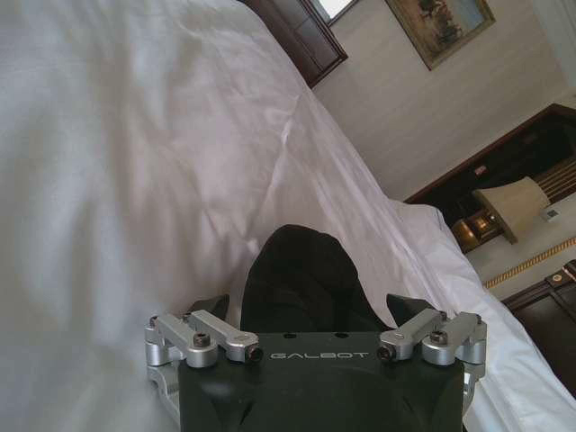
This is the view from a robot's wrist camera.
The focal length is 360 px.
Going by depth from the camera, is the point at x=449, y=188 the nearer one relative to the point at x=229, y=208? Yes or no? No.
Say whether the T-shirt at x=301, y=271 sits closer to the lens than the point at x=33, y=408 does. Yes or no? No.
Give me the range from the camera to the point at x=131, y=145. Give it in millimetres. Approximately 214 mm.
The point at x=458, y=294 to the T-shirt at x=301, y=271, how far? Give it in millimetres. Approximately 973 mm.
Distance between the point at x=229, y=208 and the point at x=430, y=129 please
Give it in millimetres. Approximately 3502 mm.
How far away from the viewer does the point at x=103, y=58 sit? Give it in millimetres. Approximately 261 mm.
